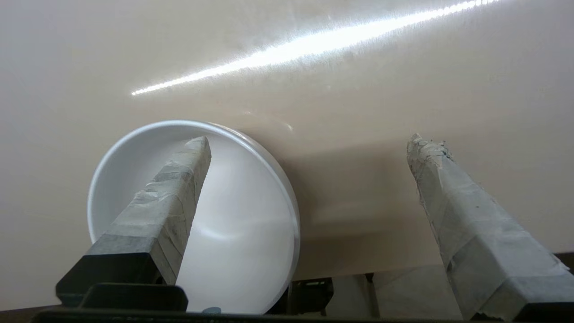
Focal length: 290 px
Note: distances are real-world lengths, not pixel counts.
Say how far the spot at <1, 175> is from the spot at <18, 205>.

That's roughly 2.8 centimetres.

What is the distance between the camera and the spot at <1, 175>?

Maybe 24.0 centimetres.

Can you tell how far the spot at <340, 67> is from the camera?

17.9 centimetres or so.

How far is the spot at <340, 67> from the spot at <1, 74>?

roughly 25.8 centimetres

